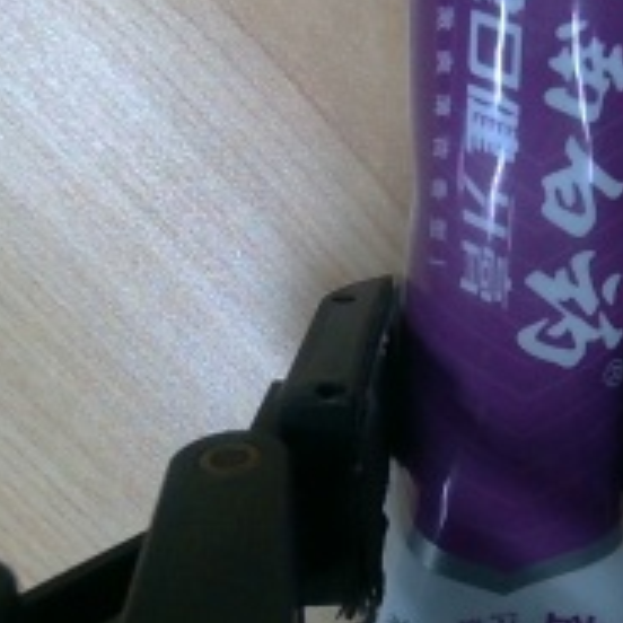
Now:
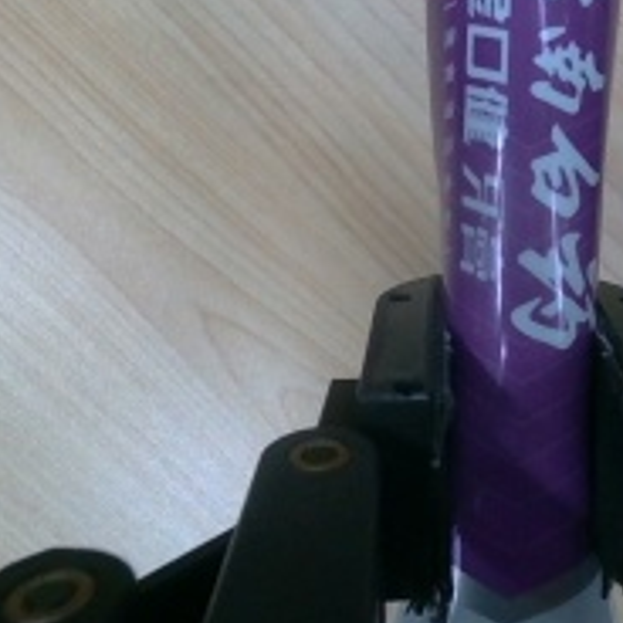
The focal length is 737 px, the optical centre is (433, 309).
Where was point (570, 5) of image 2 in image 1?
moved
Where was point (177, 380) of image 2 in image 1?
hidden
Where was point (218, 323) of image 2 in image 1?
hidden
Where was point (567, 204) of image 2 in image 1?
moved
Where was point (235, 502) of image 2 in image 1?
hidden
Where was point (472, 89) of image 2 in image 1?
moved
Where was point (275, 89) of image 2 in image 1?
out of view
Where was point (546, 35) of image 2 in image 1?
moved
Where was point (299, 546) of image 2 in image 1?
on the gripper
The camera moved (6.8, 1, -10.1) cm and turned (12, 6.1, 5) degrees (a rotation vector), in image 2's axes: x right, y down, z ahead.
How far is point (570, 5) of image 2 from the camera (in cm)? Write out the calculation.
In image 1: it moved, so can't triangulate
Estimated depth ≈ 8.0 cm
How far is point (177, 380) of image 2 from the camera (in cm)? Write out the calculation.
In image 1: hidden, so can't triangulate
Estimated depth ≈ 20.7 cm
